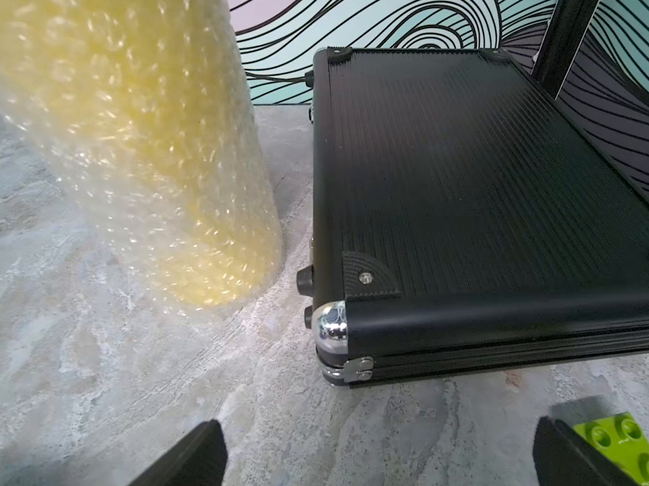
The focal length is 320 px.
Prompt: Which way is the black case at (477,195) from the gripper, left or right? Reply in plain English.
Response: From the hand's current position, the black case at (477,195) is to the right.

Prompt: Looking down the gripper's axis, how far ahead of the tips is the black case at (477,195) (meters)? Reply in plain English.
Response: Projected onto the approach axis, the distance from the fingertips to the black case at (477,195) comes to 0.123 meters.

